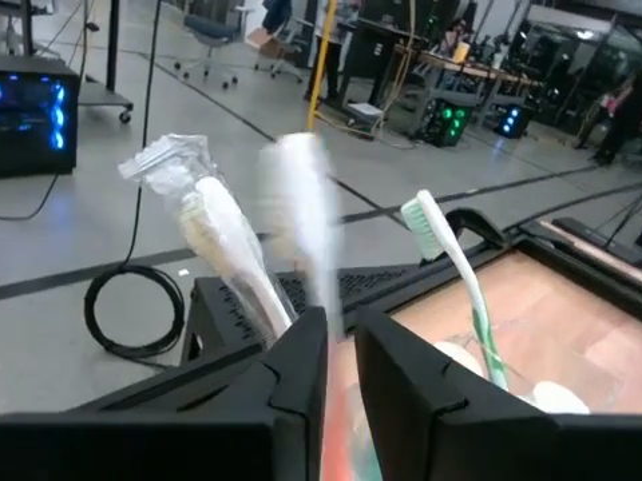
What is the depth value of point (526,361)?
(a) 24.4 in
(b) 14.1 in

b

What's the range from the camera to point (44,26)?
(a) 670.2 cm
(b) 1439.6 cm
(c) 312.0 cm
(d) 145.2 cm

c

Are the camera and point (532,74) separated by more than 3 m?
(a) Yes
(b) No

a

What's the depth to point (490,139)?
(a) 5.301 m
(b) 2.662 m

a

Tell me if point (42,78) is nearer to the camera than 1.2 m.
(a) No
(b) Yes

a

